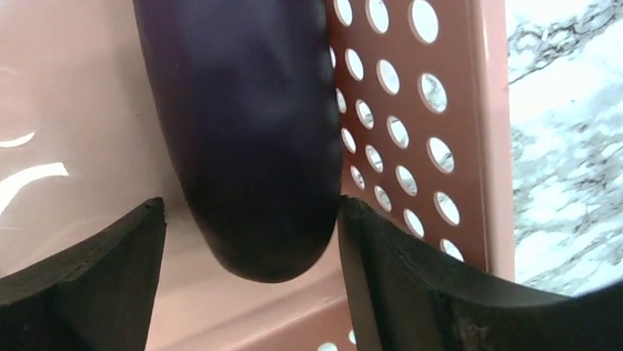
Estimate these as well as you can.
does the purple eggplant located at (231, 17) fall within 10 centimetres of gripper tips
Yes
